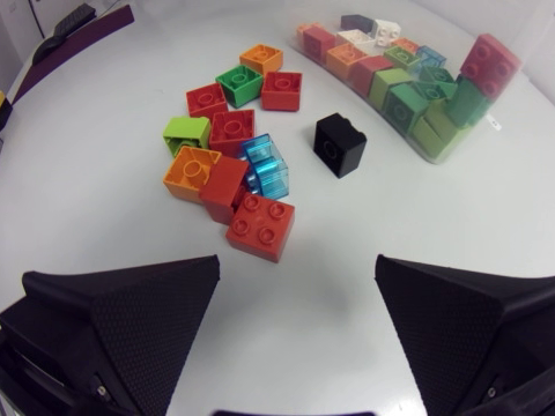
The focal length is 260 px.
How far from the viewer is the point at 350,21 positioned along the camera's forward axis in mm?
168

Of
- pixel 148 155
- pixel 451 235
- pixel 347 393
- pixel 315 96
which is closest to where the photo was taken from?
pixel 347 393

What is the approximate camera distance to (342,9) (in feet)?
0.546

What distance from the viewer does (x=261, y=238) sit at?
0.142 meters

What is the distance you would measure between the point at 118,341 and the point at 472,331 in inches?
3.04

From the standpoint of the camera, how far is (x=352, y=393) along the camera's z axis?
0.119 metres

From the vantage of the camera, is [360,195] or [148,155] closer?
[360,195]

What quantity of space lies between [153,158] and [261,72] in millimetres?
128

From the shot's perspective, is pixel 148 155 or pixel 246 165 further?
pixel 148 155

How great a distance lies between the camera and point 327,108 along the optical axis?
21.8 centimetres

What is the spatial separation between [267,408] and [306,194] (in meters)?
0.140

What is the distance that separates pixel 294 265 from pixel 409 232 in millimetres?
81

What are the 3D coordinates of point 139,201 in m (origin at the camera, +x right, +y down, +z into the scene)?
(-0.106, -0.004, 0.182)

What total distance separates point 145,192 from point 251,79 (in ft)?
0.446

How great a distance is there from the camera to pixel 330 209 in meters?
0.173

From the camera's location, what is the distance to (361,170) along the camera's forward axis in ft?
0.611

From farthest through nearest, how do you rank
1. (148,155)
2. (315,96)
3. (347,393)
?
(315,96) → (148,155) → (347,393)

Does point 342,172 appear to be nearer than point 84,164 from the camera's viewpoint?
Yes

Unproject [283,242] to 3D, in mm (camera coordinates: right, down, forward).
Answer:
(3, 19, 149)

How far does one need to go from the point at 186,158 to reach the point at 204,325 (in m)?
0.113

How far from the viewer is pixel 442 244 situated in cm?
15.6

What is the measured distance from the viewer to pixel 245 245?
0.484ft

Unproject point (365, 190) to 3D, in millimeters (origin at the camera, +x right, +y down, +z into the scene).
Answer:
(62, -12, 178)
